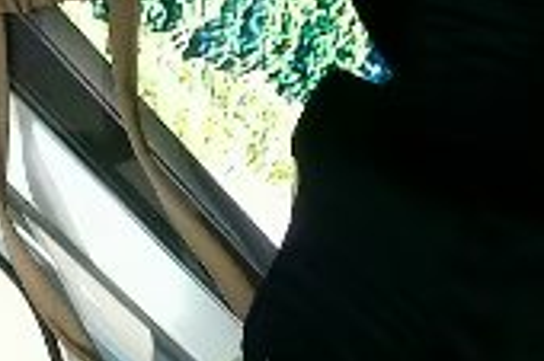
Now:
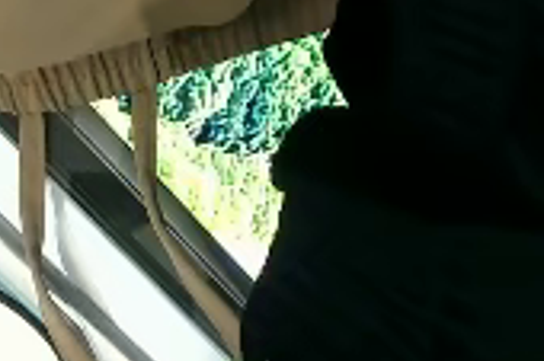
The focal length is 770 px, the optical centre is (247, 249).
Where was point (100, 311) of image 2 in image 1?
[76, 249]
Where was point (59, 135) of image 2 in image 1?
[22, 43]
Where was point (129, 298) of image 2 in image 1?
[107, 235]
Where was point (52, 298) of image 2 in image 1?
[19, 232]
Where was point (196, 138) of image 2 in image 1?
[184, 52]
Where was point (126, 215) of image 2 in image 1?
[104, 140]
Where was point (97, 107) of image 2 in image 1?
[68, 10]
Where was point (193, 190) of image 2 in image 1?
[180, 112]
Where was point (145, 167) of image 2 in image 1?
[125, 84]
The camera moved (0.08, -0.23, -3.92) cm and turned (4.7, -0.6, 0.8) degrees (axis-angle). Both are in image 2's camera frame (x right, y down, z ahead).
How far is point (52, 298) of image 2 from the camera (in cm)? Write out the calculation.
Same point in image 1: (19, 232)
Lens distortion: small
Corrected for the turn = (19, 232) rotated by (-4.7, 0.6, -0.8) degrees = (28, 298)
Parallax in x = 28 − 52 = -24 px
Pixels from centre = 28 − 247 = -219 px
Depth = (focal length × move right − pixels from centre × move ahead) ÷ parallax = (770 × 0.08 − (-219) × (-3.92)) ÷ (-24) = (61.6 − 858.48) ÷ (-24) = -796.88 ÷ (-24) = 33.2 cm
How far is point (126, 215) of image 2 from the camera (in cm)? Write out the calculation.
Same point in image 1: (104, 140)
Lens distortion: small
Corrected for the turn = (104, 140) rotated by (-4.7, 0.6, -0.8) degrees = (112, 206)
Parallax in x = 112 − 126 = -14 px
Pixels from centre = 112 − 247 = -135 px
Depth = (focal length × move right − pixels from centre × move ahead) ÷ parallax = (770 × 0.08 − (-135) × (-3.92)) ÷ (-14) = (61.6 − 529.2) ÷ (-14) = -467.6 ÷ (-14) = 33.4 cm
